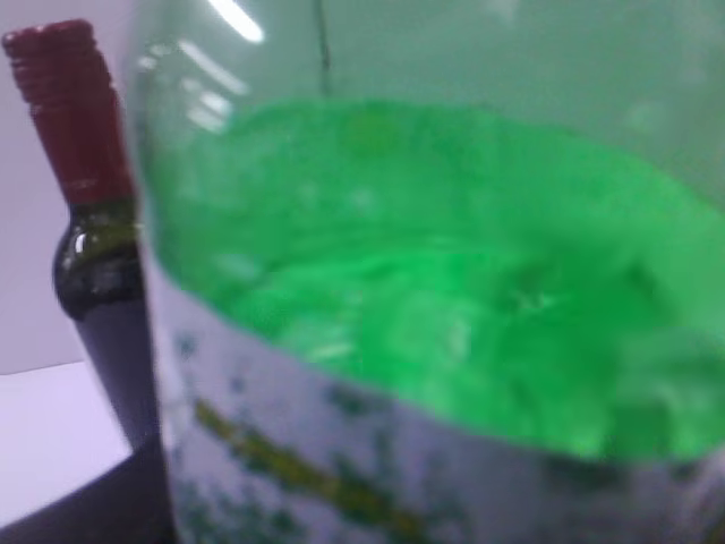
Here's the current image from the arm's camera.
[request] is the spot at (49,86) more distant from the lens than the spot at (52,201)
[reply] Nope.
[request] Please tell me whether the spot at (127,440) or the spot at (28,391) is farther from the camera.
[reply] The spot at (28,391).
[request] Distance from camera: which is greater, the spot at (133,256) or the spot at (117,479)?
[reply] The spot at (133,256).
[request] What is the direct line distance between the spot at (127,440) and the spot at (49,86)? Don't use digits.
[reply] One hundred fifty millimetres.
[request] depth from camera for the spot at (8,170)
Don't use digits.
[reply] Three hundred fifty-seven millimetres.
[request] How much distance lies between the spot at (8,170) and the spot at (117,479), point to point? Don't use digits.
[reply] Three hundred fifty-four millimetres.
